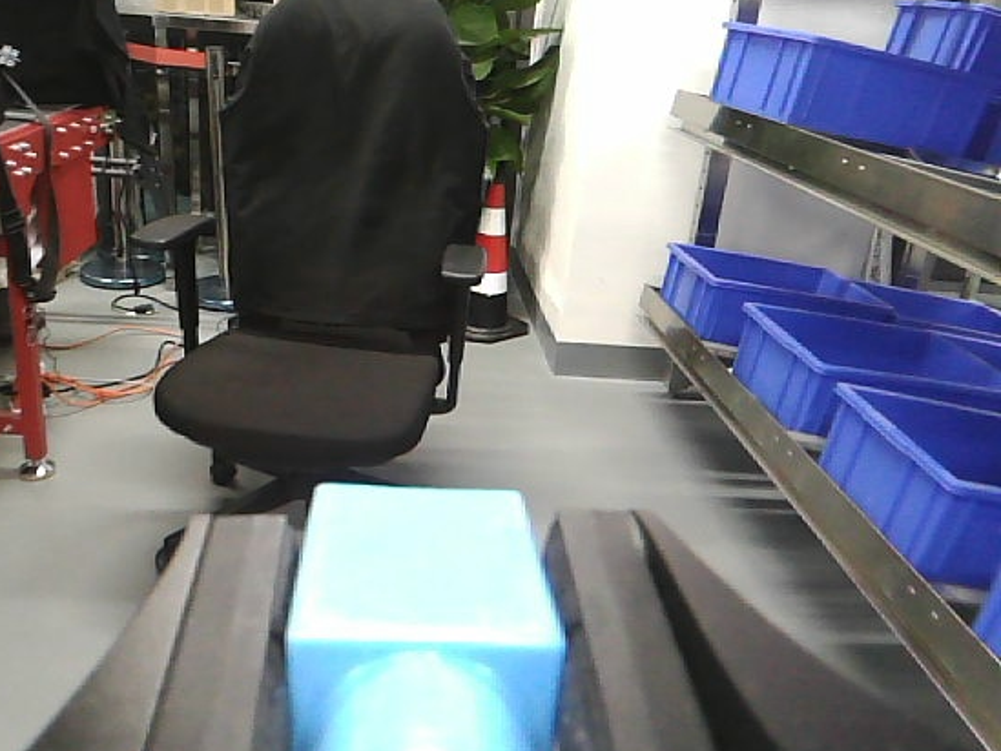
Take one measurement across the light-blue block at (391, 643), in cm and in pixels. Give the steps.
Real span ≈ 2.6 cm
Endpoints: (287, 643), (564, 643)
Span in pixels = 564 - 287 = 277 px
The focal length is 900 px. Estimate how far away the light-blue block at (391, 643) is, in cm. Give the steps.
Depth = focal length · real span / span in pixels = 900 · 2.6 / 277 = 8.4 cm
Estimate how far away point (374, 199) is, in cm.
190.3
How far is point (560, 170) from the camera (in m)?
2.851
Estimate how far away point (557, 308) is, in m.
2.831
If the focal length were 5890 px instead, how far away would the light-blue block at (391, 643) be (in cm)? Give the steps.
Depth = focal length · real span / span in pixels = 5890 · 2.6 / 277 = 55.3 cm
